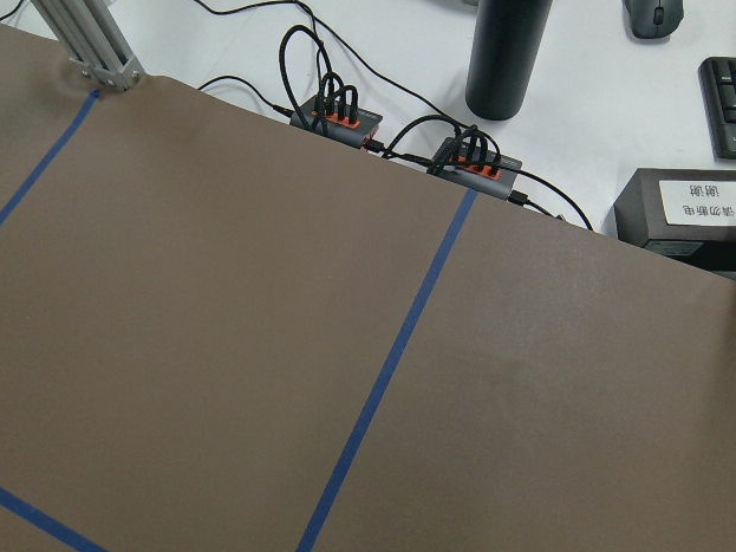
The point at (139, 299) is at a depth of 47.9 cm.
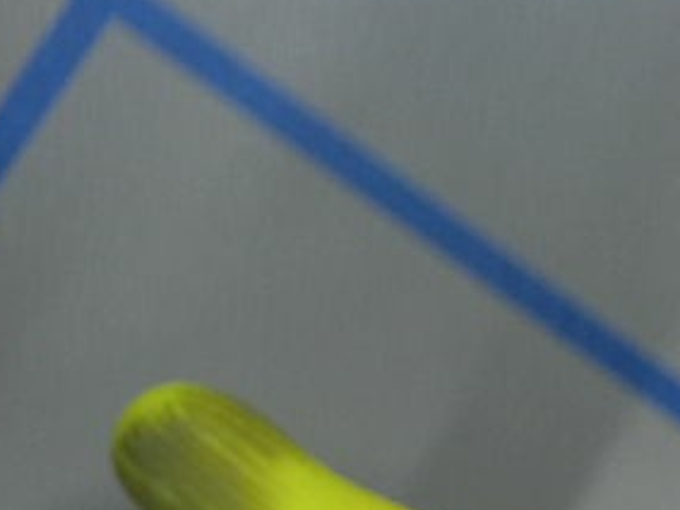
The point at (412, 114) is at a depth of 27.3 cm.
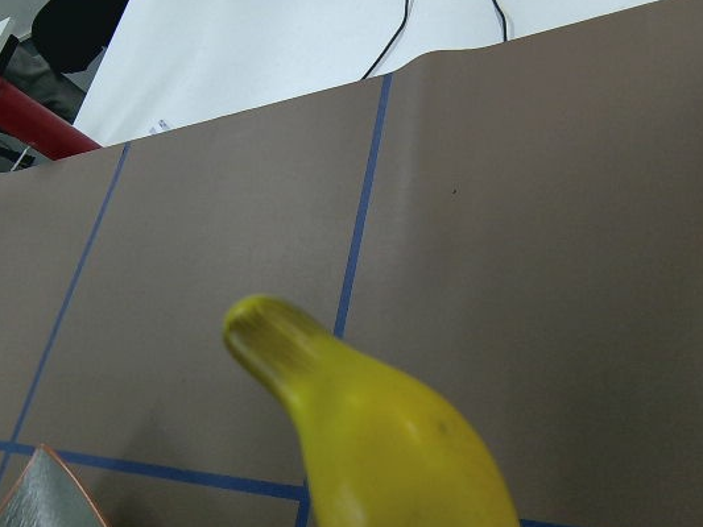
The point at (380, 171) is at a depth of 55.3 cm.
